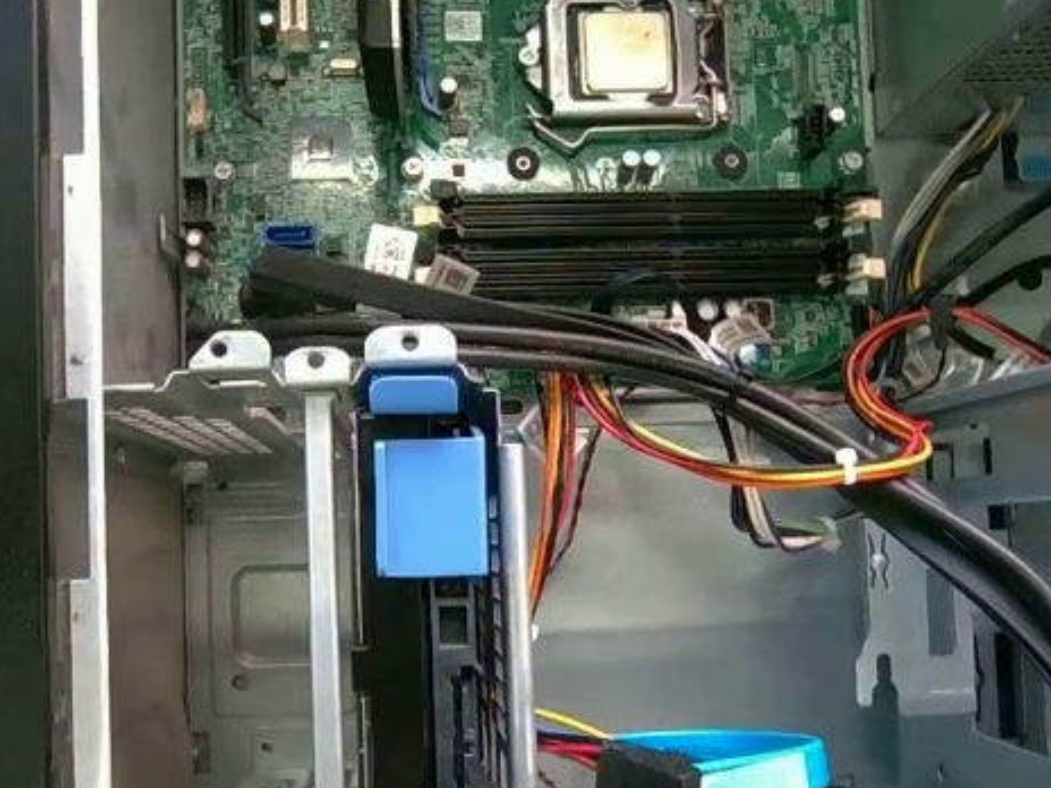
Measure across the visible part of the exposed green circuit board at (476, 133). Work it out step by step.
Actual size ~ 24.3 cm
Endpoints: (184, 133), (864, 133)
Size in the image = 864 - 184 = 680 px
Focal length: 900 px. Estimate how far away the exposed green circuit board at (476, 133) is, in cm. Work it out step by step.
Distance from the camera = focal length * actual size / size in the image = 900 * 24.3 / 680 = 32.2 cm
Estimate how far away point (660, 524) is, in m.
0.328
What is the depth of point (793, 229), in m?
0.312
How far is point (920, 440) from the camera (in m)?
0.247
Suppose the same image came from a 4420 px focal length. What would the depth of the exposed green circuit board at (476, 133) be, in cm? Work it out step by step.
Distance from the camera = focal length * actual size / size in the image = 4420 * 24.3 / 680 = 157.9 cm
